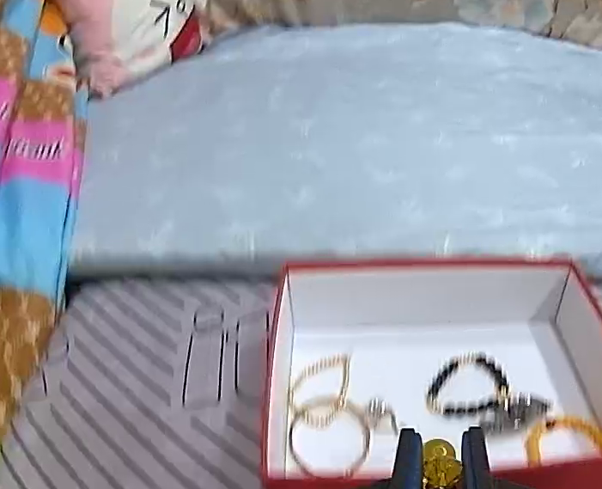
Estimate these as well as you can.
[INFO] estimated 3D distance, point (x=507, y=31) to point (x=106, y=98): 84.3 centimeters
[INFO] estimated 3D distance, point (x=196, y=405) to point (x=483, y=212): 32.0 centimeters
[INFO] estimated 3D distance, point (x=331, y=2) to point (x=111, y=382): 95.6 centimeters
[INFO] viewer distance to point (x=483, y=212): 49.2 centimeters
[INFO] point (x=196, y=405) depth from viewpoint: 36.5 centimeters
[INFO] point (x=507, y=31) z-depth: 105.7 centimeters
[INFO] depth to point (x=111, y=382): 38.7 centimeters
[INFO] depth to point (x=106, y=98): 84.6 centimeters
